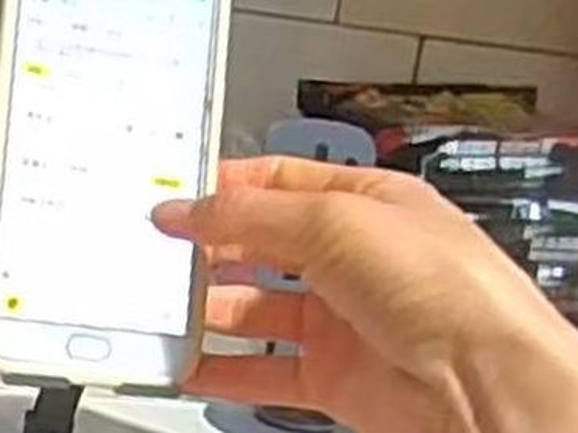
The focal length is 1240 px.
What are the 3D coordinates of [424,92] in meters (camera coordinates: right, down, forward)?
(0.075, -0.070, 0.737)

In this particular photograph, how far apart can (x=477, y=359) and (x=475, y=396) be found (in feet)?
0.033

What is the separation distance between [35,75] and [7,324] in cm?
8.2

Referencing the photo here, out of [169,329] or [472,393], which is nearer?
[472,393]

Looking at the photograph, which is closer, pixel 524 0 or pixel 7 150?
pixel 7 150

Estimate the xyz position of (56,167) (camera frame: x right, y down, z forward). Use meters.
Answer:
(-0.075, -0.016, 0.398)

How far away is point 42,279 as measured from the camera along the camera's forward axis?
39.2 cm

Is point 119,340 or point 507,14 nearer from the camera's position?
point 119,340

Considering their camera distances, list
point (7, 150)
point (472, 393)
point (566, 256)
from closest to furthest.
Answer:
point (472, 393), point (7, 150), point (566, 256)

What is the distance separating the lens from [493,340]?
33.7 cm

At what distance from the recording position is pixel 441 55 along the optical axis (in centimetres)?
75.8

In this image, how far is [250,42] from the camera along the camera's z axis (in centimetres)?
72.1

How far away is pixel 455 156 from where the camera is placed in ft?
1.984

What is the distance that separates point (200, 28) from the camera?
0.423 m

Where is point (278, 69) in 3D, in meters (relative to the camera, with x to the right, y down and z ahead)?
(-0.007, -0.084, 0.729)

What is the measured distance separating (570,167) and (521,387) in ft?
1.038

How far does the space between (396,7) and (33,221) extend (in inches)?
15.72

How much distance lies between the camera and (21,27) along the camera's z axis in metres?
0.399

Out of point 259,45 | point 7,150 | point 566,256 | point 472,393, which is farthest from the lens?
point 259,45

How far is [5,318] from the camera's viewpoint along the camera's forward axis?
15.14 inches

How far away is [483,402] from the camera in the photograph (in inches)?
13.27

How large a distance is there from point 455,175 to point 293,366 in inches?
8.47
